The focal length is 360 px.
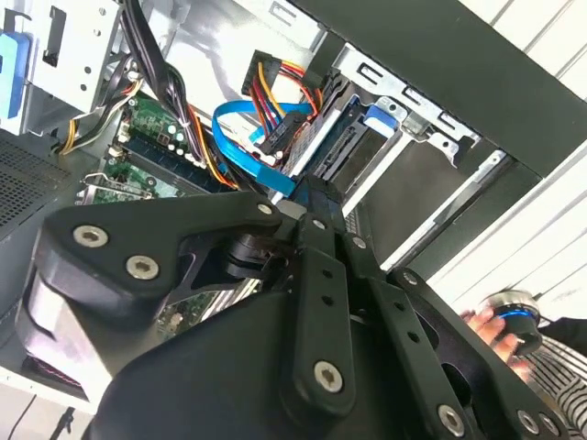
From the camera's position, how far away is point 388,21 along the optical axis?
15.1 centimetres

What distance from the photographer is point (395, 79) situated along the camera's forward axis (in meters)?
0.166

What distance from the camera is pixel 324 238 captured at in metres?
0.124

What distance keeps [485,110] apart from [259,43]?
0.220 m

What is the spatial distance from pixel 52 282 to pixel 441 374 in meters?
0.083

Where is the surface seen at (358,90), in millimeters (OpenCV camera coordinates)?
(35, -68, 195)

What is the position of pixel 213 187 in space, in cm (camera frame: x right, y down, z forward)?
(-7.8, -2.9, 35.9)

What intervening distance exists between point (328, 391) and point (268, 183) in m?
0.132

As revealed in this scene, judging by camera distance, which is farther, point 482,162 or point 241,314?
point 482,162

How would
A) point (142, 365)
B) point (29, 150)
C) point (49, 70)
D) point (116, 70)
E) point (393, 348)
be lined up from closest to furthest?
point (142, 365) < point (393, 348) < point (49, 70) < point (116, 70) < point (29, 150)

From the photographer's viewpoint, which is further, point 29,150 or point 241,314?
point 29,150

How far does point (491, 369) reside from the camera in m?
0.094

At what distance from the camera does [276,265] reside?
0.115 meters

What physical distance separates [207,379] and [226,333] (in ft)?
0.038

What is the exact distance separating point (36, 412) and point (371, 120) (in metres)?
1.667

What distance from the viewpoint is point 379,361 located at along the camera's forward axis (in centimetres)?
8.5

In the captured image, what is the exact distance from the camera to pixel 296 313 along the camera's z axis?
3.06 inches

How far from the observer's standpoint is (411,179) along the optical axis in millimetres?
296

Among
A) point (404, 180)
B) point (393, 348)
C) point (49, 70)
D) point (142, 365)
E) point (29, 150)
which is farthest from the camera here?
point (29, 150)

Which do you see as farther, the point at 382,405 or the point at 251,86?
the point at 251,86

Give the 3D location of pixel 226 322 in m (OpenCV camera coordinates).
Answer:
(-0.014, 0.022, 0.076)

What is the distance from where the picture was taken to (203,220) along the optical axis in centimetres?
9.6

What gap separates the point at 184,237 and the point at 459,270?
1.393 feet
